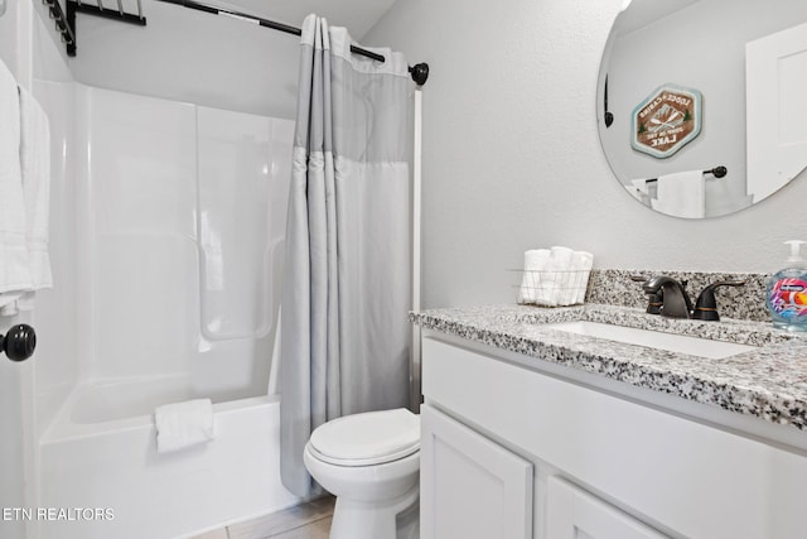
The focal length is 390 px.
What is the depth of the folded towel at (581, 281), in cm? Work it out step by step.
Endpoints: (585, 251), (579, 304)
Physical size: about 15.2 cm
Size in pixels = sqrt((585 - 579)^2 + (304 - 251)^2) = 53 px
Distance = focal length * physical size / size in pixels = 390 * 15.2 / 53 = 111.8 cm
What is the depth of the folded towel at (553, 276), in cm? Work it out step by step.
Endpoints: (558, 246), (551, 306)
Physical size: about 16.9 cm
Size in pixels = sqrt((558 - 551)^2 + (306 - 246)^2) = 60 px
Distance = focal length * physical size / size in pixels = 390 * 16.9 / 60 = 109.8 cm
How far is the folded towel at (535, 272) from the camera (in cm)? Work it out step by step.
Endpoints: (538, 248), (529, 303)
Physical size: about 16.2 cm
Size in pixels = sqrt((538 - 529)^2 + (303 - 248)^2) = 56 px
Distance = focal length * physical size / size in pixels = 390 * 16.2 / 56 = 112.8 cm
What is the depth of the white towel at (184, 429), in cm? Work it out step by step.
Endpoints: (154, 426), (213, 426)
Physical size: about 21.4 cm
Size in pixels = 213 - 154 = 59 px
Distance = focal length * physical size / size in pixels = 390 * 21.4 / 59 = 141.5 cm
